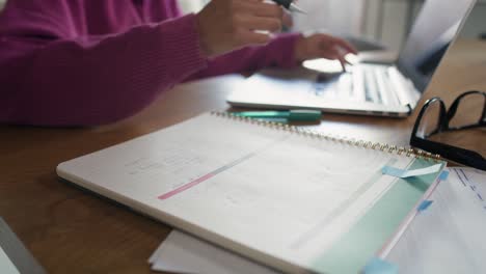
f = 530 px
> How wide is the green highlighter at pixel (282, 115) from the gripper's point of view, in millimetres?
approx. 12 millimetres
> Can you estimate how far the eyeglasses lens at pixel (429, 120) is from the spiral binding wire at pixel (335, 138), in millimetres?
approx. 165 millimetres
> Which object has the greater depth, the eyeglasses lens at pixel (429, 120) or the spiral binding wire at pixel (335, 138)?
the eyeglasses lens
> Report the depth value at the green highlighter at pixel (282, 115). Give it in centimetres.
approx. 63 centimetres
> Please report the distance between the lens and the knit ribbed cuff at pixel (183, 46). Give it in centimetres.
approx. 60 centimetres
